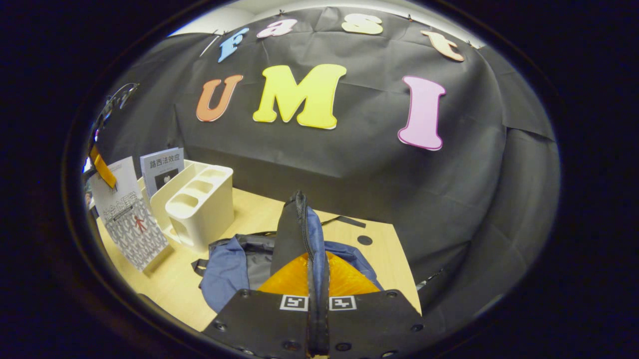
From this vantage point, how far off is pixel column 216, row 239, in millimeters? 417 mm
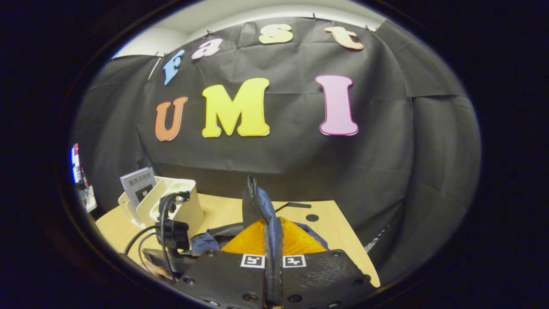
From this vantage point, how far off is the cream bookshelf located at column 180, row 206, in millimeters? 351 mm
